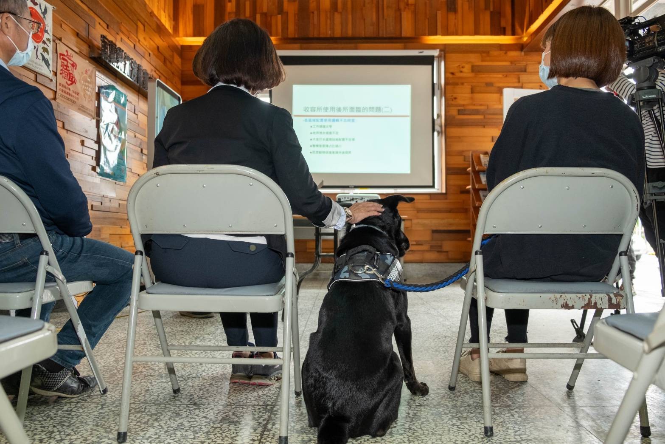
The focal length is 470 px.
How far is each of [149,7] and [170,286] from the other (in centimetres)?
474

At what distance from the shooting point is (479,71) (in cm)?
596

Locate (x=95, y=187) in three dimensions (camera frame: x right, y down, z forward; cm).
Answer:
(-195, -29, 389)

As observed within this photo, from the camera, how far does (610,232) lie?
1275mm

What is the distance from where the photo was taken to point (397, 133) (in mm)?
5875

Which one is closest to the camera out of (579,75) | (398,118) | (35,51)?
(579,75)

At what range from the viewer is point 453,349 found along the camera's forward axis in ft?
7.32

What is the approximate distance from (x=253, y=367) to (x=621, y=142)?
4.67 feet

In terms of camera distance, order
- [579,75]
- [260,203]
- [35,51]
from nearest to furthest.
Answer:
[260,203], [579,75], [35,51]

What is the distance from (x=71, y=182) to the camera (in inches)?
56.7

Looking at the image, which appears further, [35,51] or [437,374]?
[35,51]

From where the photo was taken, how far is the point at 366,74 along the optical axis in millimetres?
5891

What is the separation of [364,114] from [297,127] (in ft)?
2.81

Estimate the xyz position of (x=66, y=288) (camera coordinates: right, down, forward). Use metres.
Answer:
(-0.80, 0.20, 1.42)

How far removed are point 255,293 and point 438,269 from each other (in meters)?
4.92

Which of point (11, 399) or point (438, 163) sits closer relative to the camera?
point (11, 399)

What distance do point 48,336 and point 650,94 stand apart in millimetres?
2218

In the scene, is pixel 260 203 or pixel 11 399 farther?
pixel 11 399

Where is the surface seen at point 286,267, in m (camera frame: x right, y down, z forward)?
(-0.13, 0.12, 1.29)

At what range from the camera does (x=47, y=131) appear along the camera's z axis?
1.40 meters

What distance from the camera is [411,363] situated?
156 cm

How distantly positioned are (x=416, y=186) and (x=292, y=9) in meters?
2.73

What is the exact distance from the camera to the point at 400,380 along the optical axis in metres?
1.25
